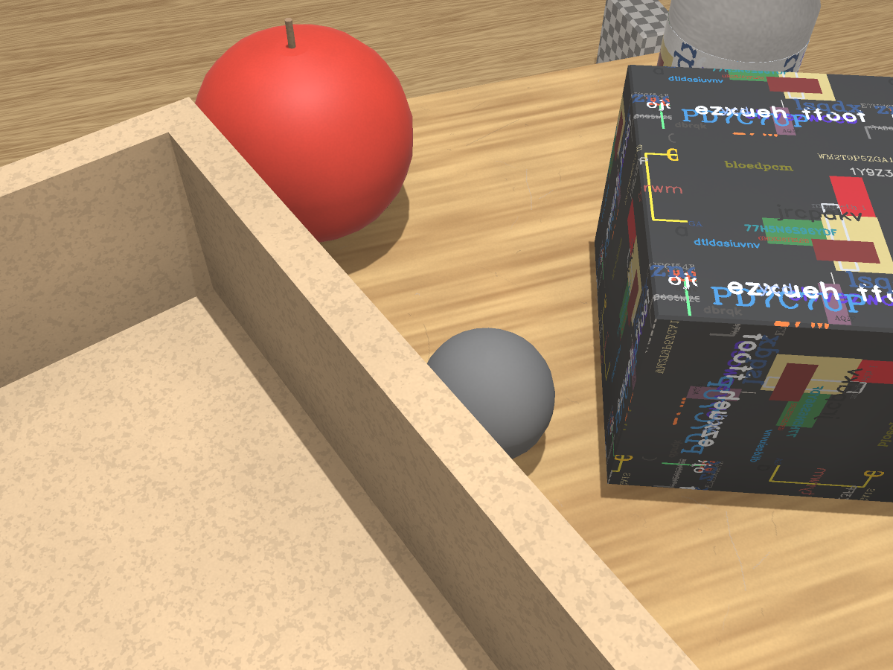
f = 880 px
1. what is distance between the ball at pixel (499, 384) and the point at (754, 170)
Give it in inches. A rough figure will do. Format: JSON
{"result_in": 4}
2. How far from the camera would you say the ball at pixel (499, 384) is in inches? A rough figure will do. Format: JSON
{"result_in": 10}
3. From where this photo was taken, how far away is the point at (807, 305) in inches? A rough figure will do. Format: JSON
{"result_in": 9}
